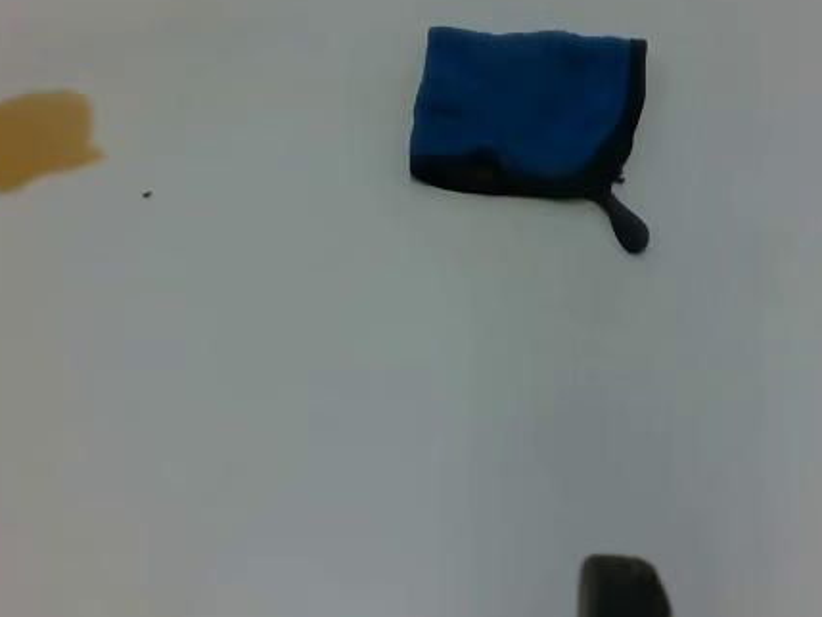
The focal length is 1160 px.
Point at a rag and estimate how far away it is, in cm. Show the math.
Pixel: (527, 108)
Endpoints: (410, 136), (631, 143)
Span in pixels = sqrt((631 - 410)^2 + (143 - 136)^2) = 221 px
Real span: about 11.3 cm
Distance = focal length * real span / span in pixels = 1160 * 11.3 / 221 = 59.3 cm
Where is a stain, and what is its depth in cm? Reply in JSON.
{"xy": [23, 138], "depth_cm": 61.5}
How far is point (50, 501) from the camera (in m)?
0.51
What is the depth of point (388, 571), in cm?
48.9
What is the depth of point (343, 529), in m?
0.50
